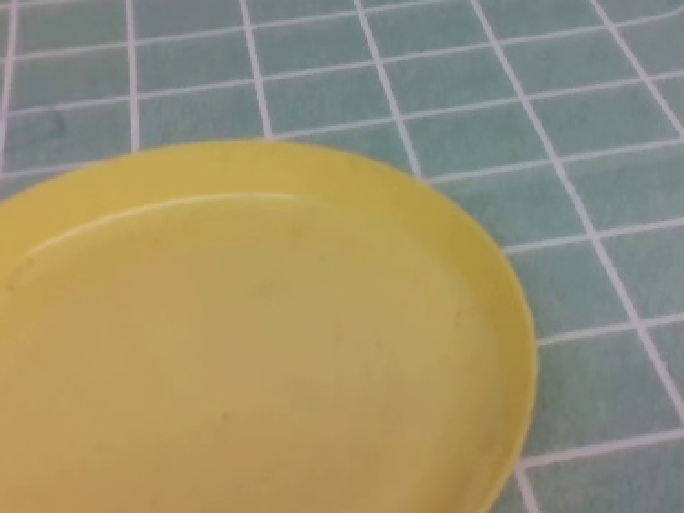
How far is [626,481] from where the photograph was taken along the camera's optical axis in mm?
313

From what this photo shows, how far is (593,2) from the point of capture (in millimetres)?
500

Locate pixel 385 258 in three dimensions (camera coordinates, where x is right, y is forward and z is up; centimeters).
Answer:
(1.5, 37.2, -0.1)

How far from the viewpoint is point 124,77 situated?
0.475 m

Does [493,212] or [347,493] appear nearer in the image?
[347,493]

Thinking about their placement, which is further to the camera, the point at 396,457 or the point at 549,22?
the point at 549,22

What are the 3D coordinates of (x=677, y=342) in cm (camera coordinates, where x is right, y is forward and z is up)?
(10.7, 34.9, -2.7)

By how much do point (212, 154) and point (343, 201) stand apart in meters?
0.051

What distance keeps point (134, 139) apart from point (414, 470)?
19.9cm

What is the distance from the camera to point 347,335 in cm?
35.0

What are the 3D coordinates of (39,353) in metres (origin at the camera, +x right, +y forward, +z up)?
(-0.094, 0.352, -0.030)

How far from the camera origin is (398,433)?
32.2 cm

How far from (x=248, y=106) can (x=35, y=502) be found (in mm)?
197

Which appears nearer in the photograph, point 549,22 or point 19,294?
point 19,294

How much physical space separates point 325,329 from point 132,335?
0.201 ft

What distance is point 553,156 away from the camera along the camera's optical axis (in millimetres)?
420

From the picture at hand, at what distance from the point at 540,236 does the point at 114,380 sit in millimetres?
153

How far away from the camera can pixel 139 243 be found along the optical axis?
1.260 feet

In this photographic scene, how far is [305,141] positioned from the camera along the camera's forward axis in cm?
43.5

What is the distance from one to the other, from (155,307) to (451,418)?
0.106 metres

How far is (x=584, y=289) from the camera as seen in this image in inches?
14.48
